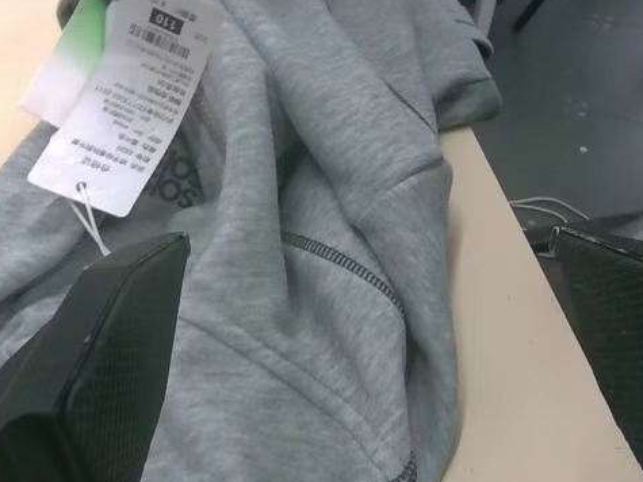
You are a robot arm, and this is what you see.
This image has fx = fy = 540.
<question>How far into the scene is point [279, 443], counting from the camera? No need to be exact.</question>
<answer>Roughly 0.15 metres from the viewpoint.</answer>
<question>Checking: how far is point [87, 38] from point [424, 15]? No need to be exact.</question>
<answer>About 0.18 metres apart.</answer>
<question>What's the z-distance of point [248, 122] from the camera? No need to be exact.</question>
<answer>0.21 metres from the camera.</answer>
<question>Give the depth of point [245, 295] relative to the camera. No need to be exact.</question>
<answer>I'd estimate 0.18 metres.</answer>
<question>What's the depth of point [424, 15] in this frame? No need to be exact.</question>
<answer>It's roughly 0.29 metres from the lens.</answer>
